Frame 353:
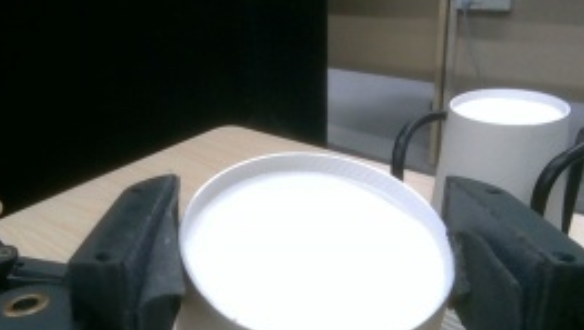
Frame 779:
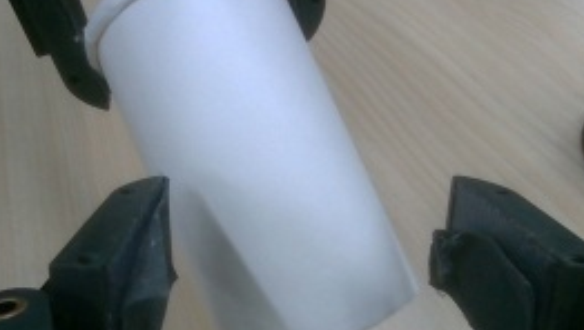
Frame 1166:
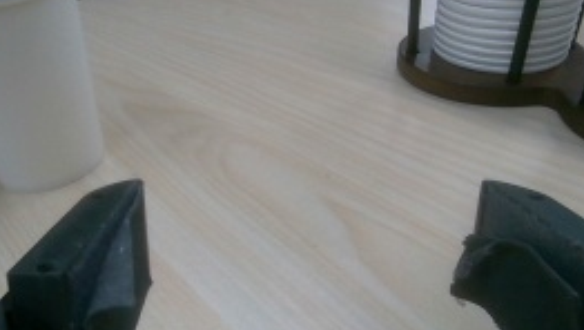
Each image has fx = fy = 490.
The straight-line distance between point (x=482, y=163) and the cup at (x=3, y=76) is twenty-one centimetres.
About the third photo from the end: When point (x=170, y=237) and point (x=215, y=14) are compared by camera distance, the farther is point (x=215, y=14).
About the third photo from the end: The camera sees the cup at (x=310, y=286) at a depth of eight centimetres.
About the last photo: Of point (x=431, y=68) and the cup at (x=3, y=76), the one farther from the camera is point (x=431, y=68).
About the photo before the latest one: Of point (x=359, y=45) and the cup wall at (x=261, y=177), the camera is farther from point (x=359, y=45).
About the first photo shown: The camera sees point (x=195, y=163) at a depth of fifty-five centimetres.
